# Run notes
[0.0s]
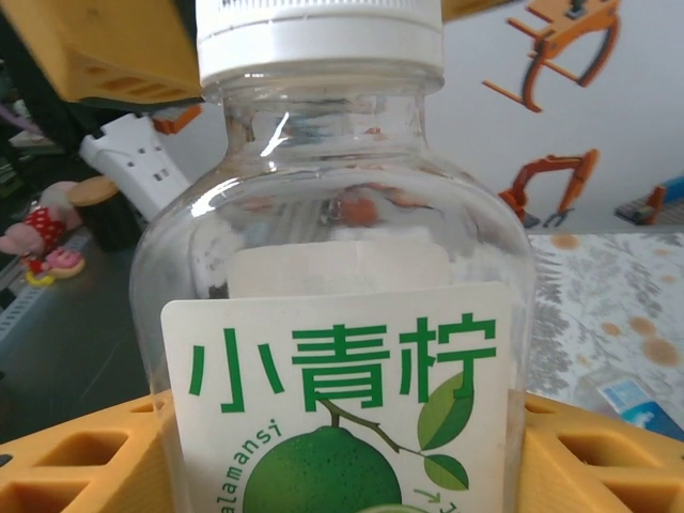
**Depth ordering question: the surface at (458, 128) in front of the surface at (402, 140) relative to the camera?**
No.

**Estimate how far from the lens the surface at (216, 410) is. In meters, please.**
Approx. 0.062 m.

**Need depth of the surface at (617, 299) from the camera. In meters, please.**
Approx. 0.567 m.

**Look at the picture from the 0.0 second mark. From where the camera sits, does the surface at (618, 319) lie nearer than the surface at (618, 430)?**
No.

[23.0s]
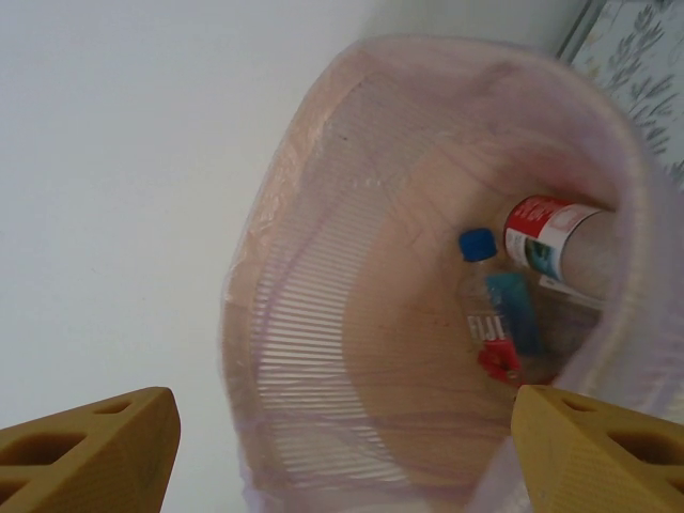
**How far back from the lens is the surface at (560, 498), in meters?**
Approx. 0.076 m.

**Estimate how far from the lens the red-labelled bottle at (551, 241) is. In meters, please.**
Approx. 0.307 m.

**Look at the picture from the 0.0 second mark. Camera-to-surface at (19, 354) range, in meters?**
Approx. 0.621 m.

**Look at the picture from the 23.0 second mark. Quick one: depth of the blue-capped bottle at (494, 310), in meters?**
Approx. 0.365 m.

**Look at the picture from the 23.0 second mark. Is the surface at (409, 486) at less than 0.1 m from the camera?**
No.

